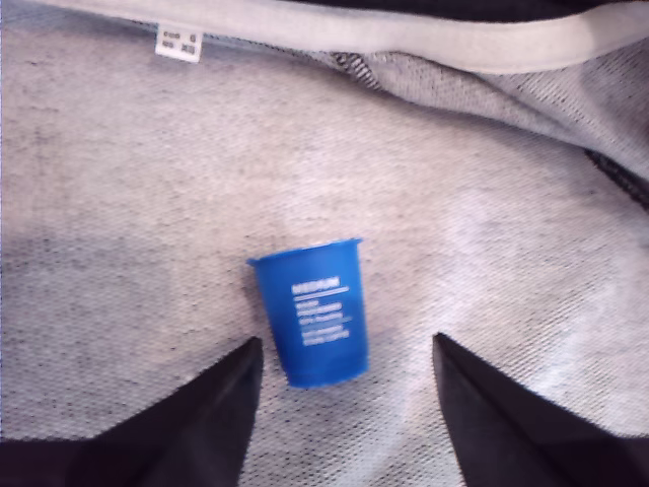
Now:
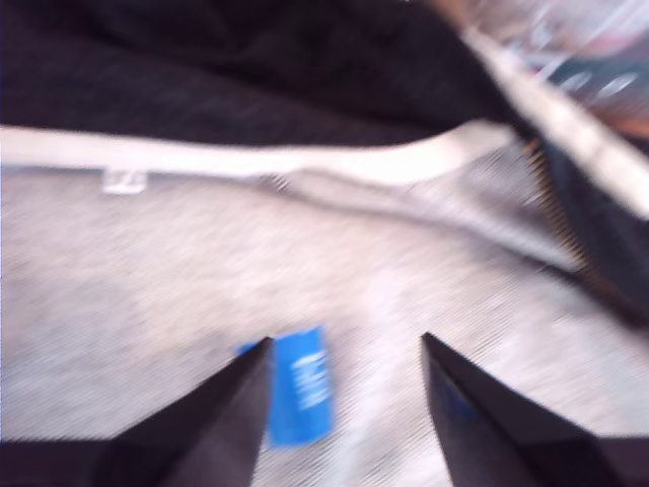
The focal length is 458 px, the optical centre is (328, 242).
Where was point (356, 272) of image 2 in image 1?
[435, 191]
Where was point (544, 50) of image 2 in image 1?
out of view
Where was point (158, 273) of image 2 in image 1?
[207, 165]
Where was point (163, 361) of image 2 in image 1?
[208, 266]
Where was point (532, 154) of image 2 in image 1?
out of view
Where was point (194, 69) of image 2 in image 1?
out of view
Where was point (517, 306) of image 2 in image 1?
[621, 252]
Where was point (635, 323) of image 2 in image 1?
out of view
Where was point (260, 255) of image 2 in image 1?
[325, 158]
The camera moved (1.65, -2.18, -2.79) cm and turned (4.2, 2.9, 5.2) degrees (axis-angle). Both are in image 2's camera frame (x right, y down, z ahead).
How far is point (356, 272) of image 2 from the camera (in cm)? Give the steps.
Same point in image 1: (435, 191)
Lens distortion: small
With the camera's turn undone = (435, 191) rotated by (-4.2, -2.9, -5.2) degrees = (407, 217)
Disparity in y = 217 − 272 = -55 px
Pixels from centre = 217 − 242 = -25 px
Depth = (focal length × move down − pixels from centre × move ahead) / disparity = (458 × (-2.18) − (-25) × (-2.79)) / (-55) = (-998.44 − 69.75) / (-55) = -1068.19 / (-55) = 19.4 cm
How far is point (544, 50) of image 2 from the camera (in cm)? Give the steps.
Same point in image 1: out of view, so can't triangulate
Estimated depth ≈ 18.7 cm
